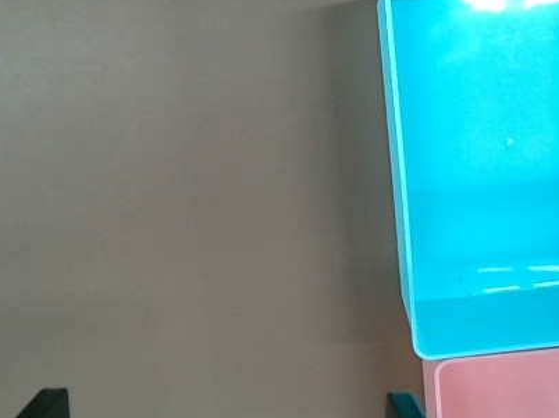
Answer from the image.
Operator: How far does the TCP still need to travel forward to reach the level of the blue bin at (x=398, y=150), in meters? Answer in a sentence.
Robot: Moving straight along its axis, the tool tip reaches the level of the blue bin at (x=398, y=150) after 0.265 m.
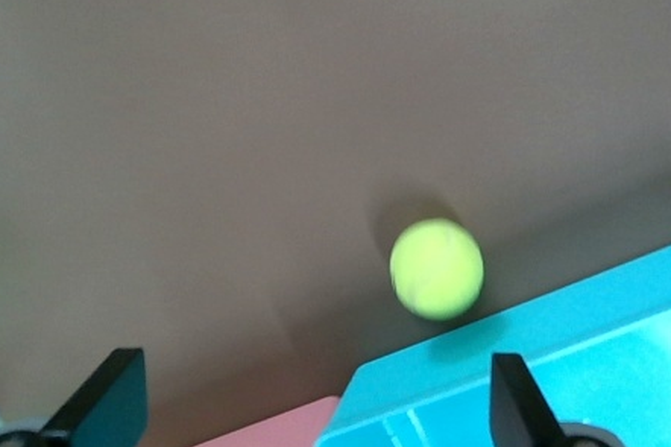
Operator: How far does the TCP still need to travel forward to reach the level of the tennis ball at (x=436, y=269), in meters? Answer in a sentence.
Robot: Moving straight along its axis, the tool tip reaches the level of the tennis ball at (x=436, y=269) after 0.248 m.
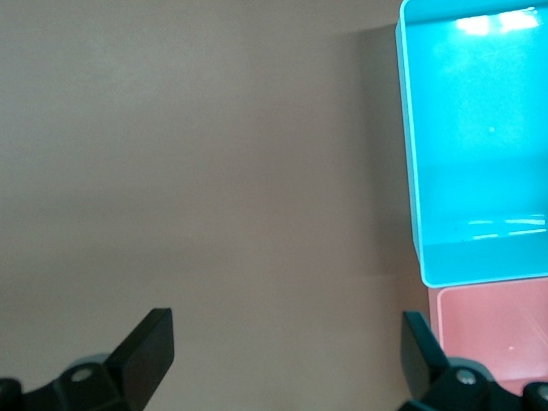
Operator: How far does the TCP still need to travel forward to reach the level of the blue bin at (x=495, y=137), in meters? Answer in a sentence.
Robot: Moving straight along its axis, the tool tip reaches the level of the blue bin at (x=495, y=137) after 0.350 m.
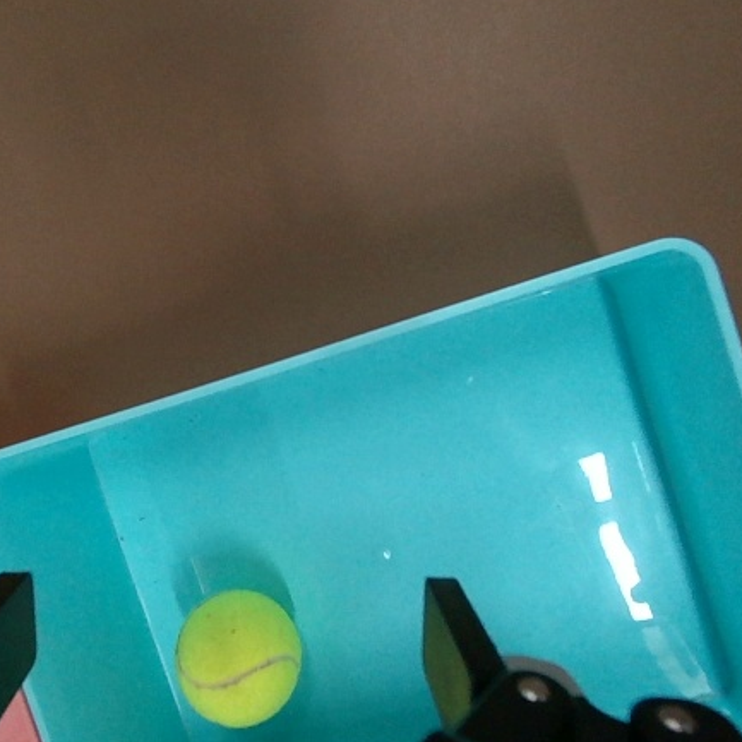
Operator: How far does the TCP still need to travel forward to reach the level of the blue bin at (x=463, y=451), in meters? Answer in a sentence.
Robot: Moving straight along its axis, the tool tip reaches the level of the blue bin at (x=463, y=451) after 0.176 m.
